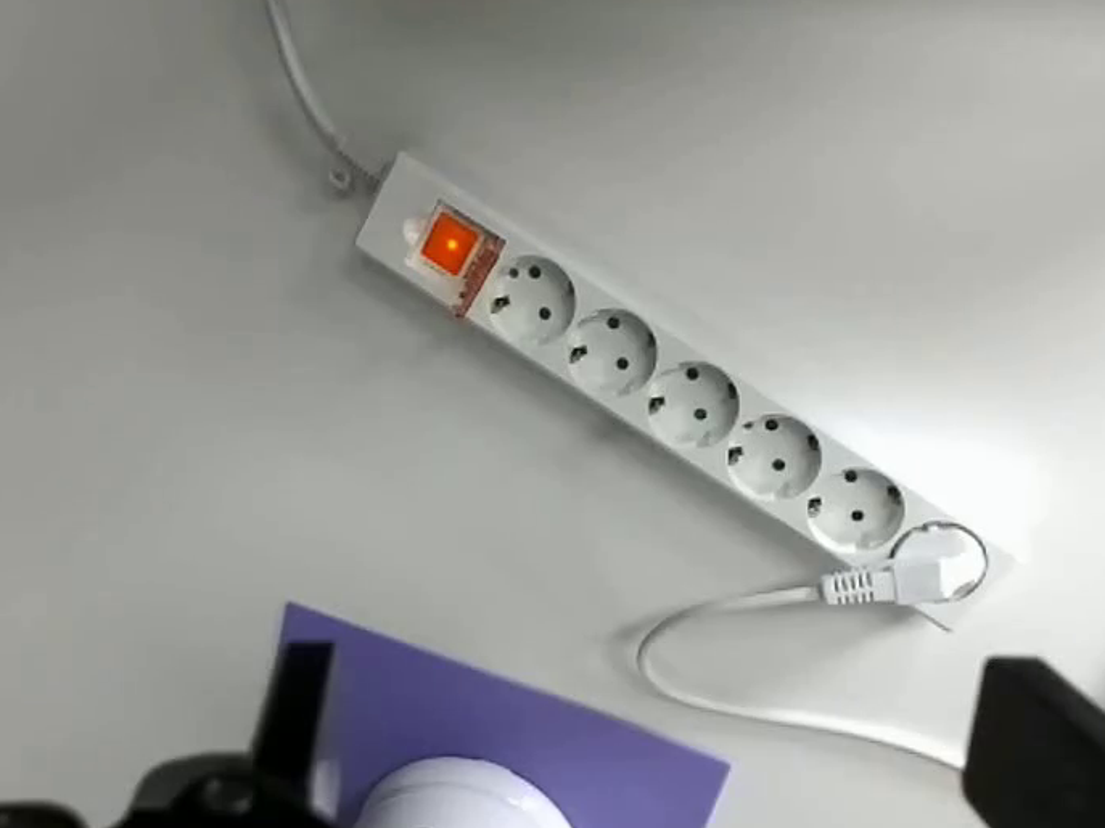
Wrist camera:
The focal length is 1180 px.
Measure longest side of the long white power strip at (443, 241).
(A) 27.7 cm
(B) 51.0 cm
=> A
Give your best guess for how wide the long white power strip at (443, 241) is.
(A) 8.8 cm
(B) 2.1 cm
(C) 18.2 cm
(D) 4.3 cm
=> D
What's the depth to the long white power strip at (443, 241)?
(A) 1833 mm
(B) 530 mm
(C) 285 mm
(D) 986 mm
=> B
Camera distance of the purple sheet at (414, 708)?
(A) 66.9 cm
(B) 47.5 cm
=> A
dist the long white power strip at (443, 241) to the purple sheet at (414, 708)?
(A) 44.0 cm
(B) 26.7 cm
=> B
